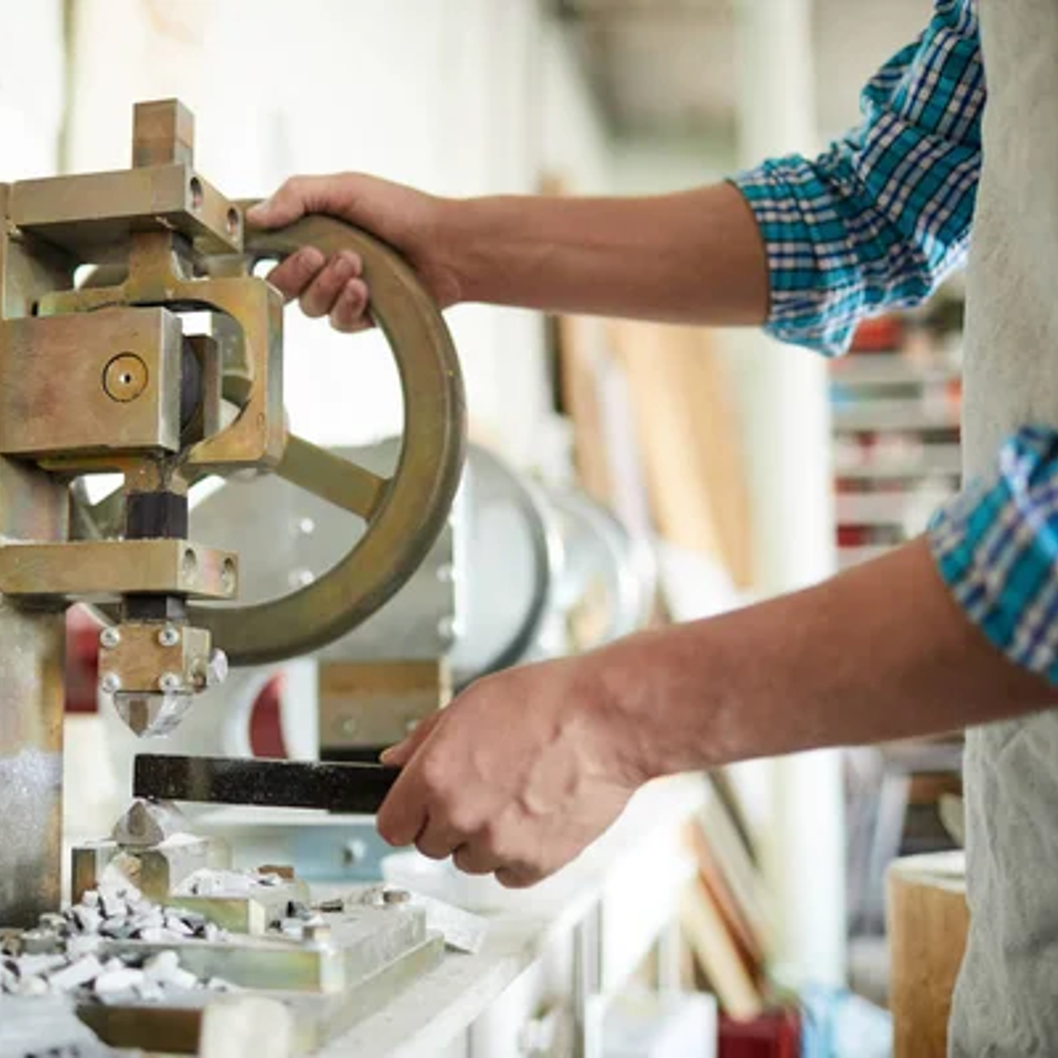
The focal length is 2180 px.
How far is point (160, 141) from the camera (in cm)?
105.1
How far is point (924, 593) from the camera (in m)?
0.878
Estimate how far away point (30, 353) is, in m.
1.029
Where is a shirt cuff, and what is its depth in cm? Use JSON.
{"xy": [797, 257], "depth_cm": 133.8}
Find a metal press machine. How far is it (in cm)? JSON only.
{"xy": [130, 554], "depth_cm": 99.8}
